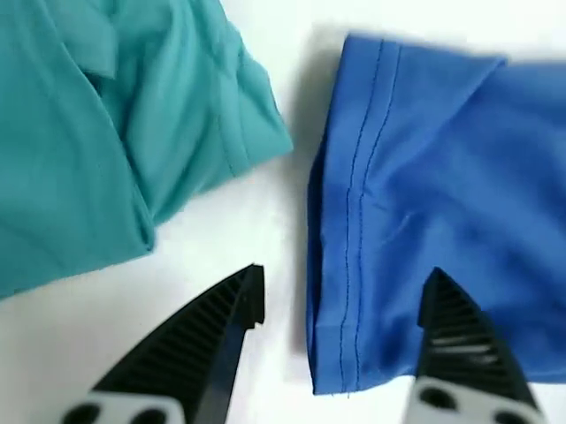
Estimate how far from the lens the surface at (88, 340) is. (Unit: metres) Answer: 0.184 meters
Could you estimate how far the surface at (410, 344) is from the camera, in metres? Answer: 0.158 meters
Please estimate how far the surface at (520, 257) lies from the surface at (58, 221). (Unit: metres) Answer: 0.172 meters
